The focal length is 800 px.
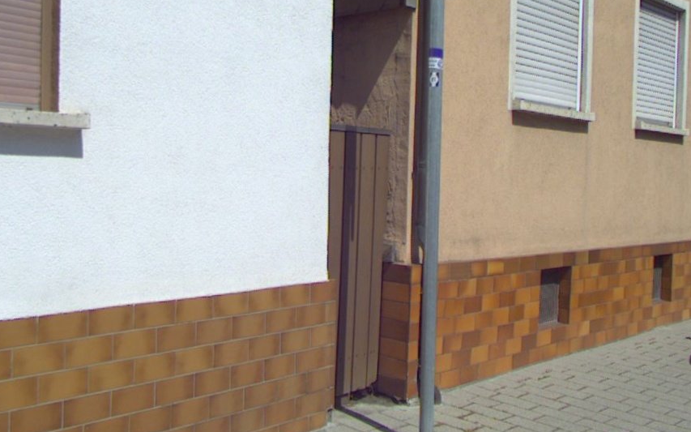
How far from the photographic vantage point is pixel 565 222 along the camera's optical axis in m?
7.08

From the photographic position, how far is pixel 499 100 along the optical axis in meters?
6.15

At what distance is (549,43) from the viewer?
22.5 ft

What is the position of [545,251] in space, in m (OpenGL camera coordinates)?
(1.58, -0.27, -6.66)

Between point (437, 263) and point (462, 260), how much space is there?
0.45m

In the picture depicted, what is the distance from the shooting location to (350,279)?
510 centimetres

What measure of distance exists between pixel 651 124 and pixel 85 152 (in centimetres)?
645

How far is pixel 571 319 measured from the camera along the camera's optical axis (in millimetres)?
7073

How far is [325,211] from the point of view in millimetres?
4684

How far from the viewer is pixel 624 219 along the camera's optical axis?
8051 millimetres

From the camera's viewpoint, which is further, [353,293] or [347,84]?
[347,84]

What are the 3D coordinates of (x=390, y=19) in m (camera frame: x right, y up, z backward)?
(0.29, 1.27, -5.45)

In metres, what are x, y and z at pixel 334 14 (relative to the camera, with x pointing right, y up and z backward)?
(-0.09, 1.39, -5.73)

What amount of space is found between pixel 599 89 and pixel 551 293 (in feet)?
6.14

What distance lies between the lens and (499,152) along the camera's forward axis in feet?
20.3

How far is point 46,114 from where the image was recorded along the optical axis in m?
3.16

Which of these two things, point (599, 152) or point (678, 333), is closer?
point (599, 152)

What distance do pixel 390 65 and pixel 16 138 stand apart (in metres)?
2.90

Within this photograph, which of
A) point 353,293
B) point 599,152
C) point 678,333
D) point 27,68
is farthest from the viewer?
point 678,333

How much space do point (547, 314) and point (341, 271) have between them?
256 cm

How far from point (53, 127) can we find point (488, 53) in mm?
3626

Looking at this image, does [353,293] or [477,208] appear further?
[477,208]

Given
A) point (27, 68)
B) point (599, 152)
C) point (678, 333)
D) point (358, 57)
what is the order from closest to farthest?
point (27, 68), point (358, 57), point (599, 152), point (678, 333)
